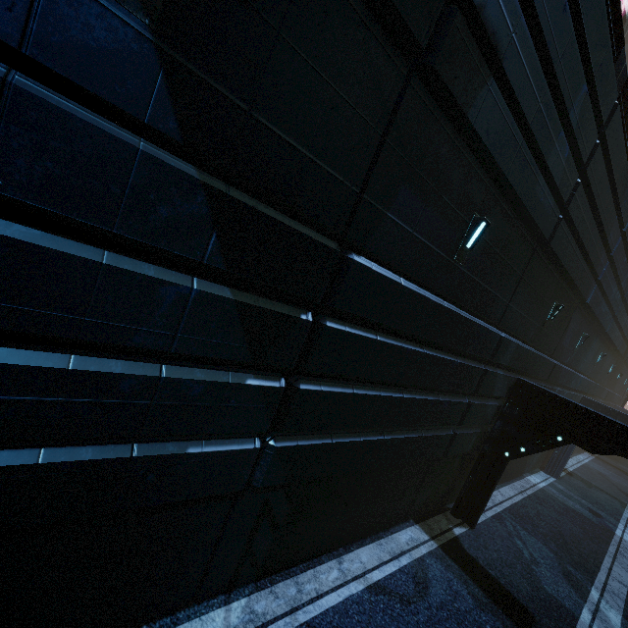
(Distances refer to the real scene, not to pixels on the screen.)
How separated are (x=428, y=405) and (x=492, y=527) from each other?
7114 millimetres

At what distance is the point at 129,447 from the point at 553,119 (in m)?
8.55

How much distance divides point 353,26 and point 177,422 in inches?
182

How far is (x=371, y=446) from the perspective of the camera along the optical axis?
598 centimetres

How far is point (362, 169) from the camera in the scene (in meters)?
3.98

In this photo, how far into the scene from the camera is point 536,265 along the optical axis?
822 centimetres

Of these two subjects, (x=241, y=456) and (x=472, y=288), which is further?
(x=472, y=288)

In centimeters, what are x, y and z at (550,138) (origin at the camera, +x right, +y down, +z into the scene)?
(457, -338, 605)

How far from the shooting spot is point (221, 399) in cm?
364

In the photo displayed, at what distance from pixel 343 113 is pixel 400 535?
9.61 m

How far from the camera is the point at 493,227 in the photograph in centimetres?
631

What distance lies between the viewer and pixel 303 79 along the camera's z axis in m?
3.19

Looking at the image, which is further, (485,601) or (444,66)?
(485,601)

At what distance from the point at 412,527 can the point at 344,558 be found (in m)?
2.90

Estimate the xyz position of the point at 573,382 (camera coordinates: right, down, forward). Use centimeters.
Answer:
(1232, 324, 1491)

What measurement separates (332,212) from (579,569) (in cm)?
1398

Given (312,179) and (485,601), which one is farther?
(485,601)

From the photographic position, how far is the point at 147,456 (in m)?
3.34

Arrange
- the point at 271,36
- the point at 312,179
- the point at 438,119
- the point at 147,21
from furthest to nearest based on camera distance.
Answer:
the point at 438,119 > the point at 312,179 > the point at 271,36 > the point at 147,21

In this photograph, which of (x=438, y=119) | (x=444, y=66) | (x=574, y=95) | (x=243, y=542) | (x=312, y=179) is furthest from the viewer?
(x=574, y=95)

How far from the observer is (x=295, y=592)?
5746mm

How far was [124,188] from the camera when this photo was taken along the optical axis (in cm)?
246

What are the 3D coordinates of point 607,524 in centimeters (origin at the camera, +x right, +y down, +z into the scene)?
(1357, 972, 1450)
